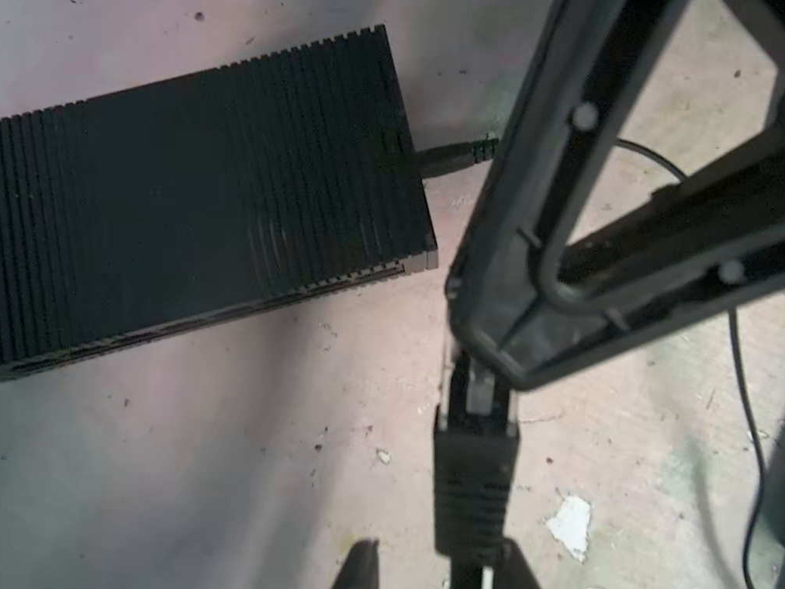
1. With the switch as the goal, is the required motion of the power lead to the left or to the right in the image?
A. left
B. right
A.
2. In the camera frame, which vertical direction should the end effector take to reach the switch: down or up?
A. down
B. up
B.
